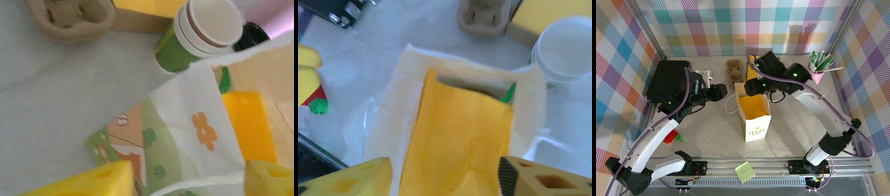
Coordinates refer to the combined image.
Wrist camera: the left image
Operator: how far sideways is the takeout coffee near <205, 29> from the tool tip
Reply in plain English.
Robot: My estimate is 1.0 inches to the right.
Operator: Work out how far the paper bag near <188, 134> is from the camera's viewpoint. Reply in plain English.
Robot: Depth: 7.1 inches.
